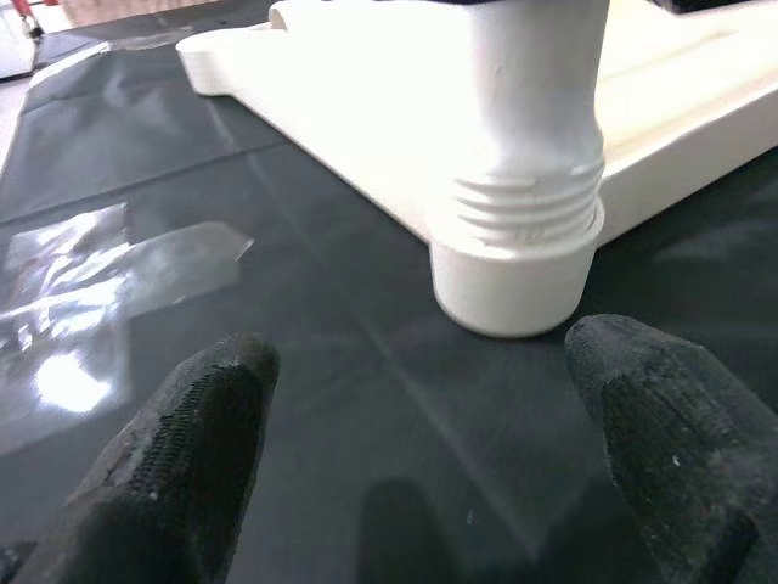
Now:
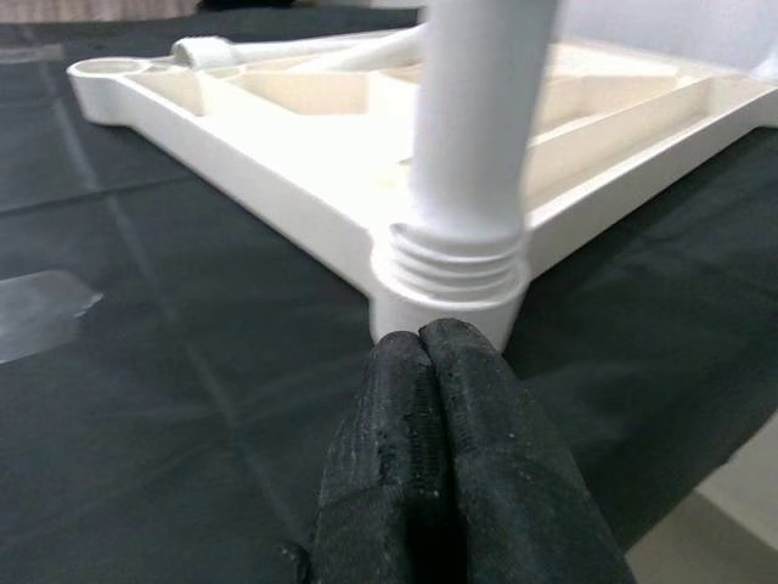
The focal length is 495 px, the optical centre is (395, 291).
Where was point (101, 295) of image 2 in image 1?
[252, 240]
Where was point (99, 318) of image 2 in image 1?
[254, 260]
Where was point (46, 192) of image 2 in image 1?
[196, 155]
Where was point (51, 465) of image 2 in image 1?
hidden
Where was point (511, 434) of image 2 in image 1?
on the gripper
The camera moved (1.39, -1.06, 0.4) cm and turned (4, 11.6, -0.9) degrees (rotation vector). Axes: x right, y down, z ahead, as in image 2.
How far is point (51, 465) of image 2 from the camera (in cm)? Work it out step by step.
Same point in image 1: hidden, so can't triangulate
Depth by eye ≈ 14.5 cm
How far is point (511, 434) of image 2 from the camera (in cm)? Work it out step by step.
Same point in image 1: it moves with the camera, so can't triangulate
Depth by eye ≈ 6.3 cm
